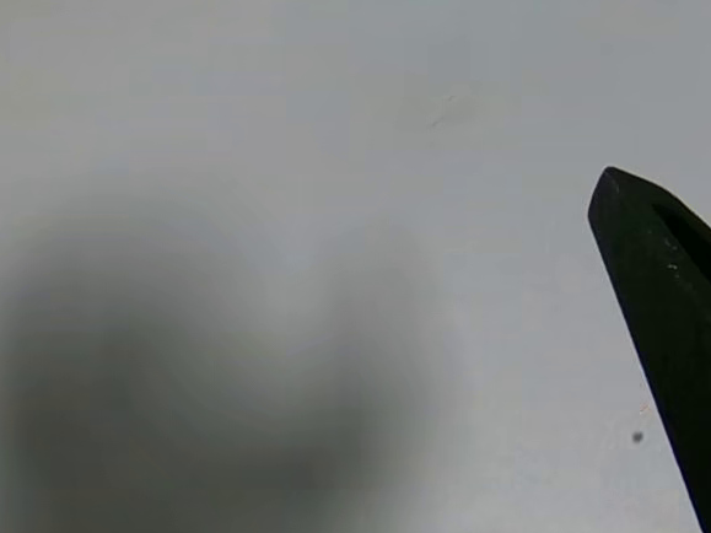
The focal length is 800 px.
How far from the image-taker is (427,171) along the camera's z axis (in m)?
0.271

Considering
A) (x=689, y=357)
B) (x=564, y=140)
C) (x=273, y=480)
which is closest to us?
(x=689, y=357)

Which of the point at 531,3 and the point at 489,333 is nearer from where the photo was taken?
the point at 489,333

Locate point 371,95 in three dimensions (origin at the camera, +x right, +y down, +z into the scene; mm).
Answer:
(5, -59, 279)

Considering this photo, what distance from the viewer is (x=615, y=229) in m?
0.120

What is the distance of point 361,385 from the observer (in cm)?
25.1

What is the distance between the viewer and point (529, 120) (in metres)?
0.276

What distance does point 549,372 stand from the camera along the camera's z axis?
0.828 ft

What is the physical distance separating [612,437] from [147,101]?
0.608 feet

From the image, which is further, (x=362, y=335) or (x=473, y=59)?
(x=473, y=59)

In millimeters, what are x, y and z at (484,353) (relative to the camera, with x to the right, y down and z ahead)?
(38, 26, 254)

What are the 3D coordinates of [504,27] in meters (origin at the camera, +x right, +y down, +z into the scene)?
(0.050, -0.083, 0.286)

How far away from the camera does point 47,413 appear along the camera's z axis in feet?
0.808

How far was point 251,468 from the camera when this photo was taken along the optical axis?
0.796ft

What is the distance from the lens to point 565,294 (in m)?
0.259

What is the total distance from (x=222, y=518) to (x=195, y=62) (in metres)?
0.158

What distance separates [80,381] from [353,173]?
0.371ft

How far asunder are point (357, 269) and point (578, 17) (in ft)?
0.388

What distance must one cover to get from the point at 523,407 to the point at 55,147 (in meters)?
0.179

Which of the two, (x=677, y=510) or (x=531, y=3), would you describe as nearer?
(x=677, y=510)

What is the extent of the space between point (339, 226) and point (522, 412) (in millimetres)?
79

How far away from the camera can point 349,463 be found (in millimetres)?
244

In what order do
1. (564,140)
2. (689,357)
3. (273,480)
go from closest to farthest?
(689,357) < (273,480) < (564,140)
